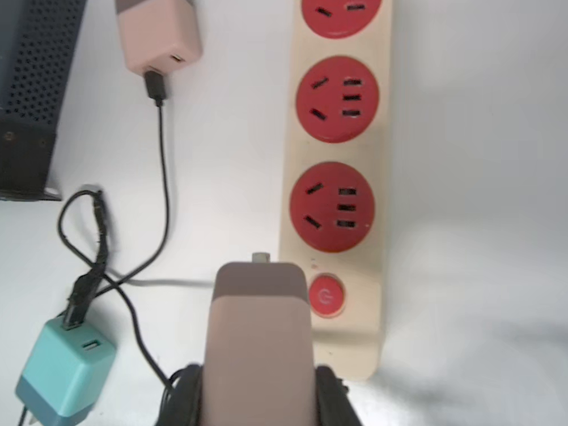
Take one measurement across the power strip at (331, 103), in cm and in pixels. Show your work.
Physical size ≈ 4.4 cm
Edges: (289, 102), (388, 106)
Size in the image = √((388 - 289)² + (106 - 102)²) = 99 px
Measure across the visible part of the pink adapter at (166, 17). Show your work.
Physical size ≈ 4.5 cm
Edges: (118, 26), (195, 12)
Size in the image = √((195 - 118)² + (26 - 12)²) = 78 px
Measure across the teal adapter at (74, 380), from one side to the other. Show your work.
Physical size ≈ 4.5 cm
Edges: (28, 360), (100, 392)
Size in the image = √((100 - 28)² + (392 - 360)²) = 79 px
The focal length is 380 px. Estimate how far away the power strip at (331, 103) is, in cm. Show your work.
Depth = focal length × physical size / size in the image = 380 × 4.4 / 99 = 16.9 cm
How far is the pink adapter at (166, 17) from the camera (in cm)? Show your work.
Depth = focal length × physical size / size in the image = 380 × 4.5 / 78 = 21.9 cm
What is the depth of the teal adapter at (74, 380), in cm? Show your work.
Depth = focal length × physical size / size in the image = 380 × 4.5 / 79 = 21.6 cm
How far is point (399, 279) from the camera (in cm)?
18.2
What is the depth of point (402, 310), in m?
0.180
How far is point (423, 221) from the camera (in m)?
0.181
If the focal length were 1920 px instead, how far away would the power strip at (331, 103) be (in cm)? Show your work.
Depth = focal length × physical size / size in the image = 1920 × 4.4 / 99 = 85.3 cm
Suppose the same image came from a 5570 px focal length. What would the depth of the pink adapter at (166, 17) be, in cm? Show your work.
Depth = focal length × physical size / size in the image = 5570 × 4.5 / 78 = 321.3 cm
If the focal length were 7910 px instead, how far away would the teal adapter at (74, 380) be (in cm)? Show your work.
Depth = focal length × physical size / size in the image = 7910 × 4.5 / 79 = 450.6 cm
